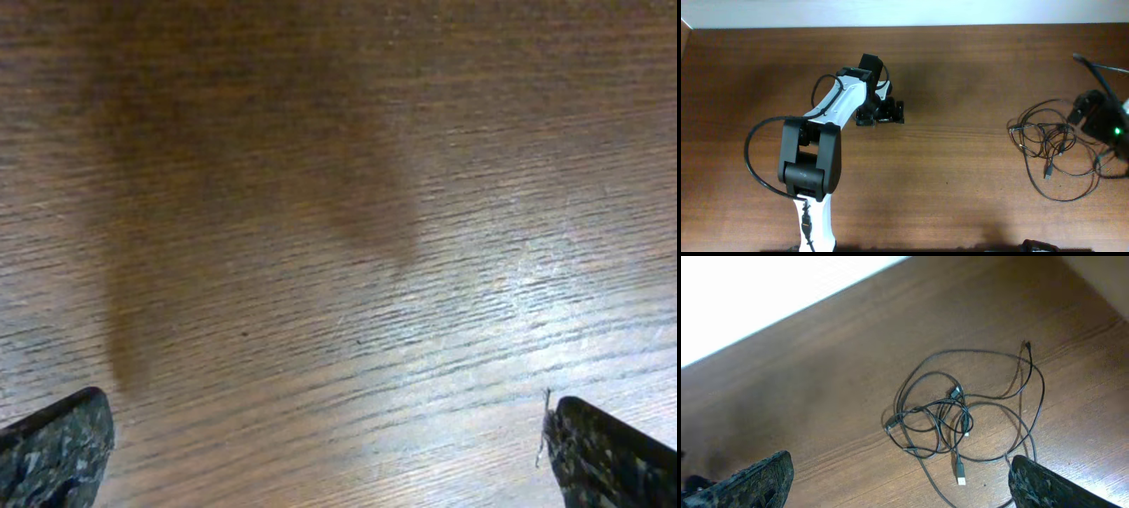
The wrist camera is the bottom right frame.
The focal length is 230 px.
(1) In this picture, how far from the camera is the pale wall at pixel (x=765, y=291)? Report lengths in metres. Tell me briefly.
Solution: Around 0.533 m.
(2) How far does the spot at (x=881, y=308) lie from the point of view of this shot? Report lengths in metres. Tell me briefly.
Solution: Somewhere near 0.572 m.
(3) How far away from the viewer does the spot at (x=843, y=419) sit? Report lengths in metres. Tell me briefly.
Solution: About 0.486 m.
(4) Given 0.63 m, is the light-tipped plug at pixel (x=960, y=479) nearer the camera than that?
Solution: yes
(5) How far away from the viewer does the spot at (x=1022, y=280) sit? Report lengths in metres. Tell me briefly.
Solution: Its depth is about 0.535 m.
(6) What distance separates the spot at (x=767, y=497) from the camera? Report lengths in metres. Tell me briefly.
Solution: 0.080 m or so.
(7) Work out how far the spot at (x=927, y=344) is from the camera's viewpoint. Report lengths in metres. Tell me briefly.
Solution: 0.517 m from the camera.
